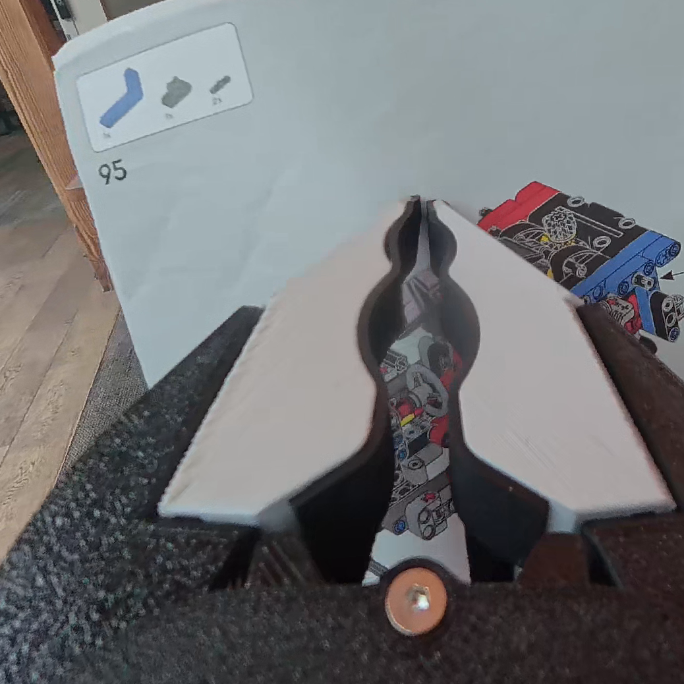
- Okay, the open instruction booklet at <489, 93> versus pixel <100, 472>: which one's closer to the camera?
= pixel <100, 472>
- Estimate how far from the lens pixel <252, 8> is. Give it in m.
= 0.148
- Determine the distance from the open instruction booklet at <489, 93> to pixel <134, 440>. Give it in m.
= 0.122
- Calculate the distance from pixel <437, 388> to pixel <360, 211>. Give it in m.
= 0.055
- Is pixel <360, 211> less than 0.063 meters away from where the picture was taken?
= no
